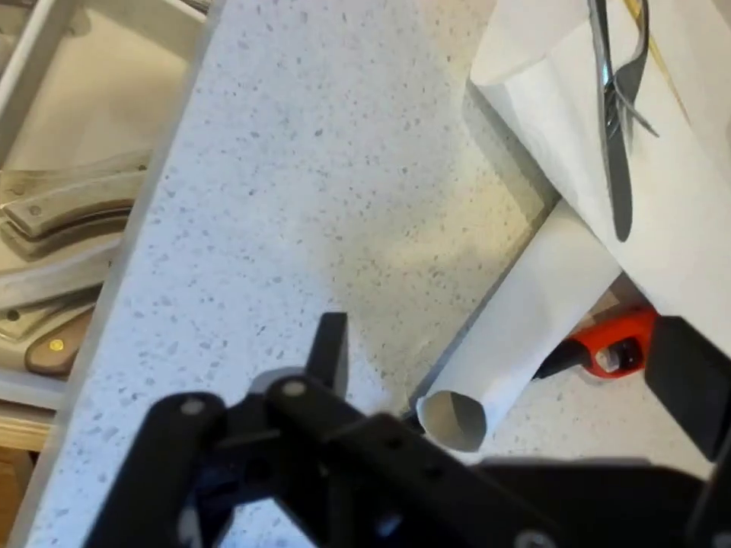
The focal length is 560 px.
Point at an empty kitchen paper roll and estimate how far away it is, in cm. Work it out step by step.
Position in the image: (534, 304)
Edges: (483, 309), (544, 357)
Apparent size = sqrt((544 - 483)^2 + (357 - 309)^2) = 78 px
Actual size: about 3.9 cm
Depth = focal length * actual size / apparent size = 560 * 3.9 / 78 = 28.0 cm
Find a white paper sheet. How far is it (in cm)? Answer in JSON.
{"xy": [701, 221], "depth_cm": 38.1}
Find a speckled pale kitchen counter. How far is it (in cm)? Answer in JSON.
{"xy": [268, 168], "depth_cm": 24.2}
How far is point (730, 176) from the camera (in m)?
0.51
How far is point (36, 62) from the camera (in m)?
0.31
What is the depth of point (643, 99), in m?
0.38
